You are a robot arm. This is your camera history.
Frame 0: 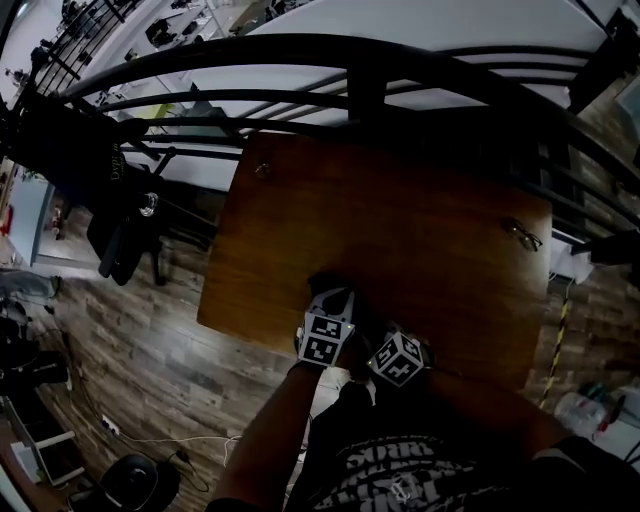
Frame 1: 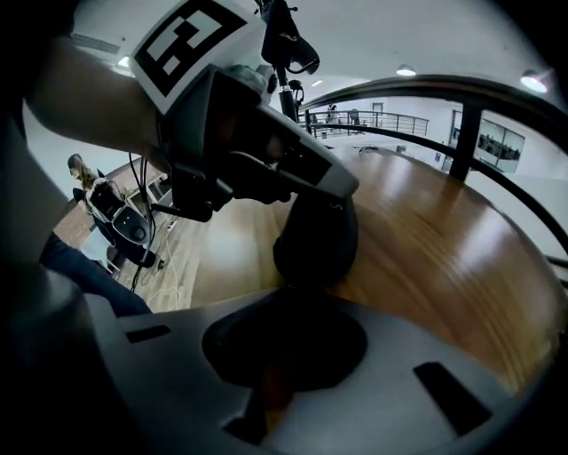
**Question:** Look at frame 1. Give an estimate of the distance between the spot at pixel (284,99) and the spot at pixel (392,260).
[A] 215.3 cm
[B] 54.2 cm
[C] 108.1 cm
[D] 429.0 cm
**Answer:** B

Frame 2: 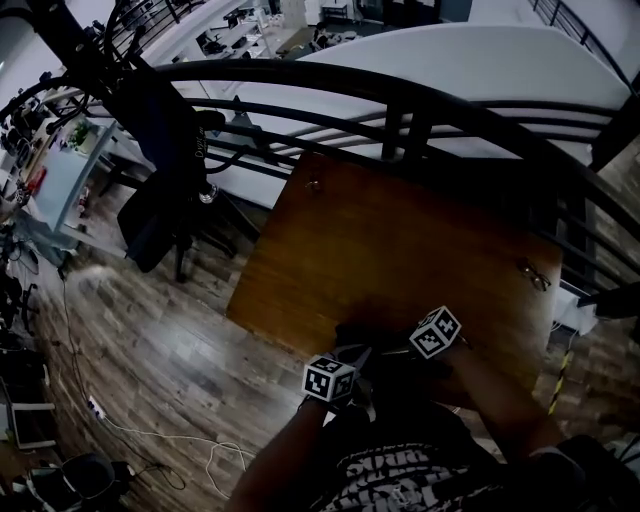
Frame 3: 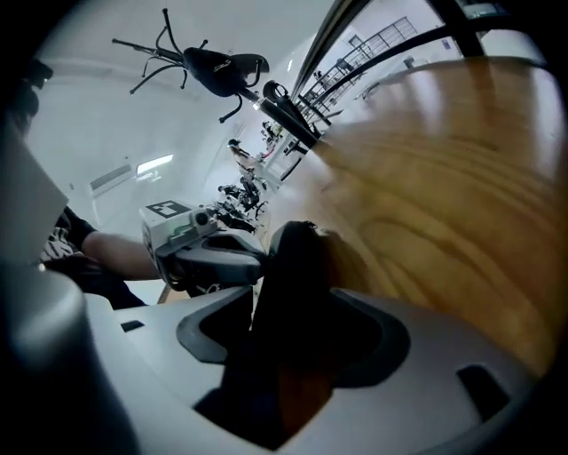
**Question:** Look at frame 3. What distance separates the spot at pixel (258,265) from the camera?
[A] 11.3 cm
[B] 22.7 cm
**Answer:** A

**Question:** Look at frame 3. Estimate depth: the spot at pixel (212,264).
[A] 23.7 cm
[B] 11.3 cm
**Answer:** B

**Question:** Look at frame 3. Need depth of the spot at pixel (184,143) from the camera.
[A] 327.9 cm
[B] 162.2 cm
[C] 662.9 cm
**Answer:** A

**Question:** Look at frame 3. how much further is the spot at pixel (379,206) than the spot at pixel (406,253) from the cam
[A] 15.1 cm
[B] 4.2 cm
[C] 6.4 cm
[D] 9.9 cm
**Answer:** B

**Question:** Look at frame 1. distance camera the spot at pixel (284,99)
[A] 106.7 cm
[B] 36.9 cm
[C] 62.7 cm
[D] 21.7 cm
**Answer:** B

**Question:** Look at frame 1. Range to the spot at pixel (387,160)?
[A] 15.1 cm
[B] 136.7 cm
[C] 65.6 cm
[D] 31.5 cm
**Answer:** D

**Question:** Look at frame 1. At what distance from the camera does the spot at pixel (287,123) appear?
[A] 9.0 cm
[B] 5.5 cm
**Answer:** A

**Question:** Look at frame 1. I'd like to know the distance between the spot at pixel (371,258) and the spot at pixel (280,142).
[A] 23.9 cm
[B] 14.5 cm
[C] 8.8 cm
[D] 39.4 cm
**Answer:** B

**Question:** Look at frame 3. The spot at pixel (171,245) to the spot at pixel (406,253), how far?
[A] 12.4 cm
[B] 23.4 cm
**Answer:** B

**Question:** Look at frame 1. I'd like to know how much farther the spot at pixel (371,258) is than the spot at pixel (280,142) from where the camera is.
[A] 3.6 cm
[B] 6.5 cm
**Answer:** A

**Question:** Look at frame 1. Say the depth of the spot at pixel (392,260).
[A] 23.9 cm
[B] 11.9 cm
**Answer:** B

